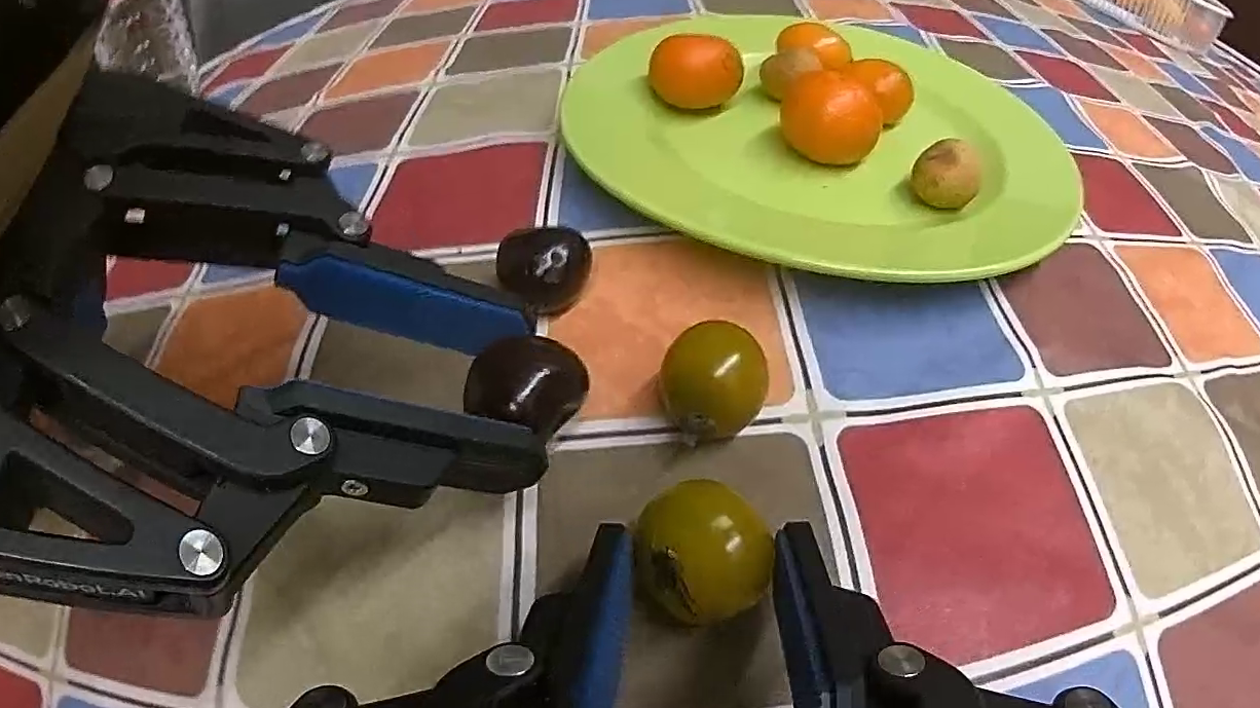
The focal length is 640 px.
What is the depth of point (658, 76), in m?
0.244
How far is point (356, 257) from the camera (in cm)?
11.8
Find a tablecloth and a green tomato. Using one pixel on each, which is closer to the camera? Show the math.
Tablecloth: pixel (983, 515), depth ~ 14.8 cm
Green tomato: pixel (702, 551), depth ~ 11.4 cm
Comparison: 11.4 < 14.8
Closer to the camera: green tomato
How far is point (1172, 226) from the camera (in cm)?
25.0
